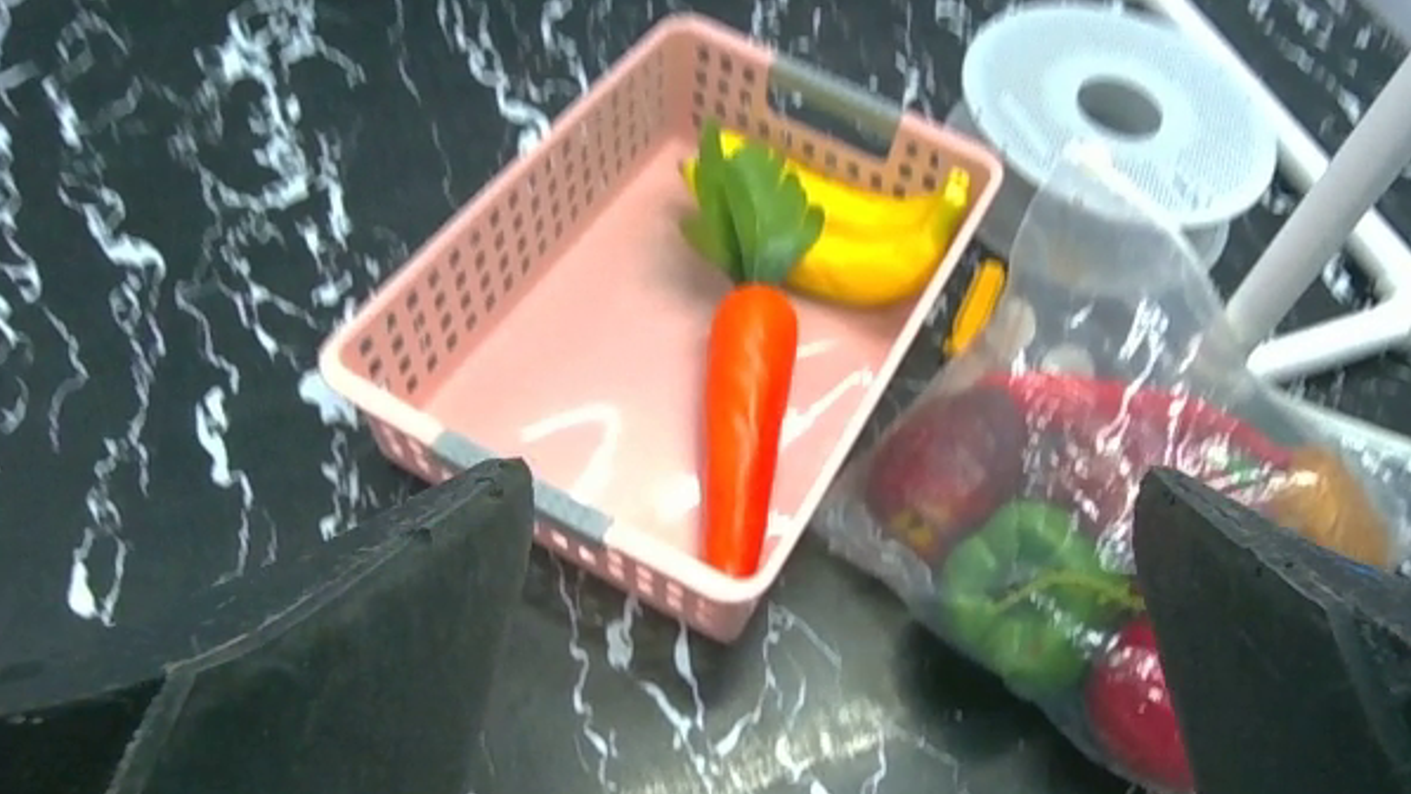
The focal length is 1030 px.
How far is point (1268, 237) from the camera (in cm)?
67.8
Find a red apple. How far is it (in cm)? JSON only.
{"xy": [1130, 712], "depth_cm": 39.7}
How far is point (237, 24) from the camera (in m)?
0.629
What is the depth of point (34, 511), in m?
0.441
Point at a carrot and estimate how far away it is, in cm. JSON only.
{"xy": [755, 220], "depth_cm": 55.1}
